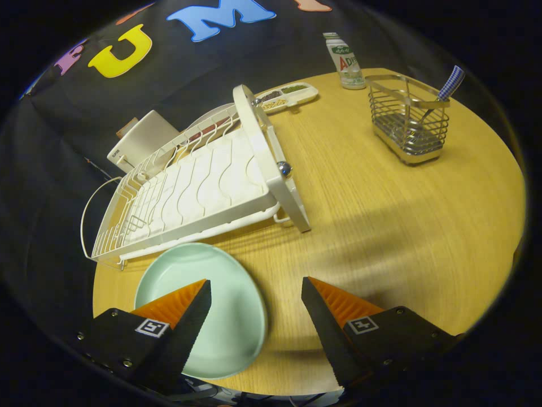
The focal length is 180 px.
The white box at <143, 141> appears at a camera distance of 13 inches.
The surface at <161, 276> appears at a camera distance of 8 inches.
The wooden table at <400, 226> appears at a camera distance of 6 inches.
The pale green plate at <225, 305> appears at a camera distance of 6 inches.
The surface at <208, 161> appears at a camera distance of 13 inches.
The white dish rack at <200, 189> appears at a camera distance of 12 inches.
